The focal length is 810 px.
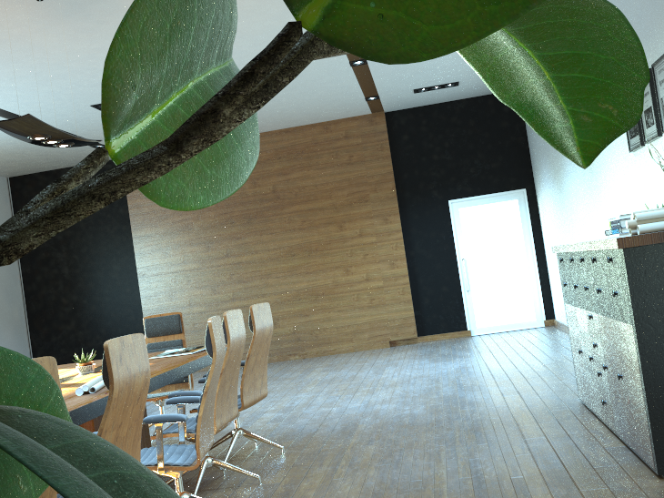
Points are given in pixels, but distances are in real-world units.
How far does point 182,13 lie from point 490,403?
669 cm

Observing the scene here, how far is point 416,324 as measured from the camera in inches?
504

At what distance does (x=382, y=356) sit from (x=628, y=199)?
5415 millimetres

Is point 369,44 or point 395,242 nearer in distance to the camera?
point 369,44

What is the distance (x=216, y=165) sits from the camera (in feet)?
1.38

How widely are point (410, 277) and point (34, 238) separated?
12.6 m

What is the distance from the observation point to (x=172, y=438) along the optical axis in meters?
7.26

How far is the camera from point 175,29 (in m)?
0.38

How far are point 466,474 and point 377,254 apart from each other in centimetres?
822

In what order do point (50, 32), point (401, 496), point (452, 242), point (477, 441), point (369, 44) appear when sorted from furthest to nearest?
point (452, 242) → point (50, 32) → point (477, 441) → point (401, 496) → point (369, 44)

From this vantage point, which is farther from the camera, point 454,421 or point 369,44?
point 454,421

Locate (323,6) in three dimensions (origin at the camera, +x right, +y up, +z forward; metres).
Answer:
(0.00, 0.10, 0.33)

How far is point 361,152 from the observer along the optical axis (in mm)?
12861

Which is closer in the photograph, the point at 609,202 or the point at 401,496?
the point at 401,496

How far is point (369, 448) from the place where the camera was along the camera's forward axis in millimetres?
5724

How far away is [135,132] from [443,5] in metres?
0.15

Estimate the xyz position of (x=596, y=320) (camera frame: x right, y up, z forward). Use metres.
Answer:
(1.67, -0.45, 5.13)

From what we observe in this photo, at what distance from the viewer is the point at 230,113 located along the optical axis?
13.6 inches

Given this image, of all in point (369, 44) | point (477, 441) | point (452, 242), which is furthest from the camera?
point (452, 242)

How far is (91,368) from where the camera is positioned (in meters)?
5.91

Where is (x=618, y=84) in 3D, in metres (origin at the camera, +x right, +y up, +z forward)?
(0.19, 0.11, 0.54)

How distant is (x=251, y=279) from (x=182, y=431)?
8.47 meters

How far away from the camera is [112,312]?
13.5 meters
